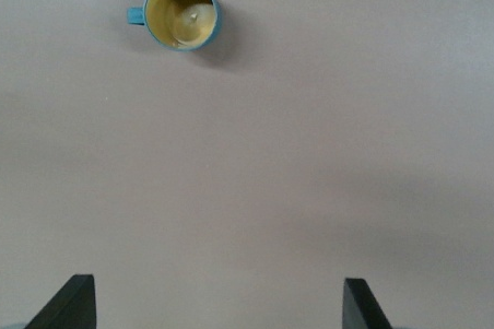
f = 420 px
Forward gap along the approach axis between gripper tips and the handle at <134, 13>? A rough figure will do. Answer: 34 centimeters from the fingertips.
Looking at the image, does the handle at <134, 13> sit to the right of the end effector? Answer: no
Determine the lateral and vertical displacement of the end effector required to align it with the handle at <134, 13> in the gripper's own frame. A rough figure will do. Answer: You'd move 12 centimeters left and 16 centimeters up.
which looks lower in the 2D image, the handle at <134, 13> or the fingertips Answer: The fingertips are lower in the 2D image.
